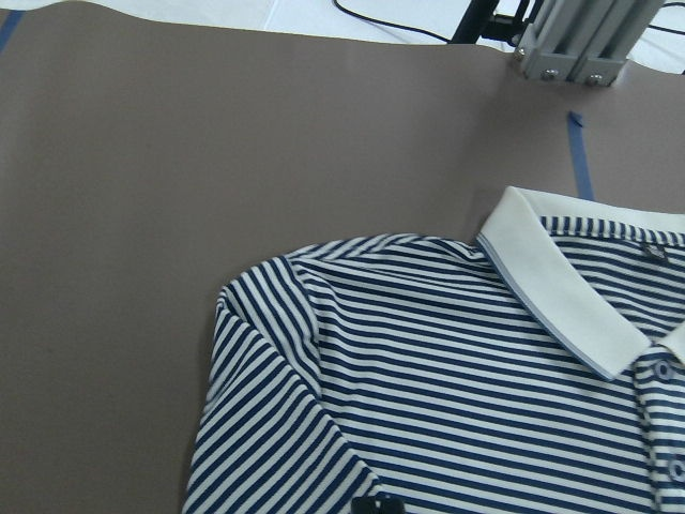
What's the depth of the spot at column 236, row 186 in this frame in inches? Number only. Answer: 11.7
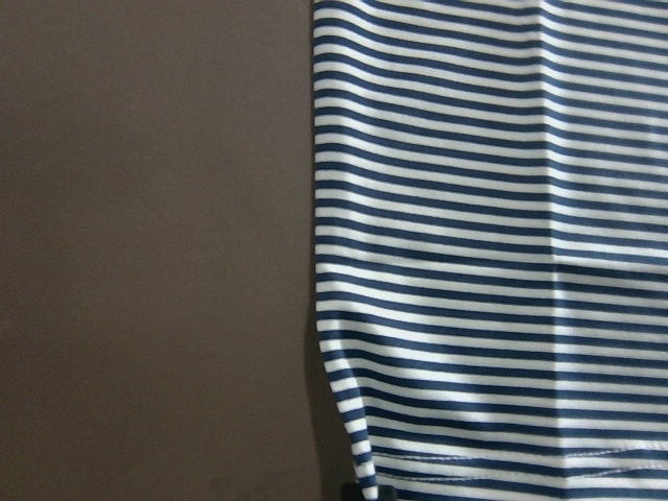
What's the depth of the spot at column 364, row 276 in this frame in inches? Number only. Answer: 6.6
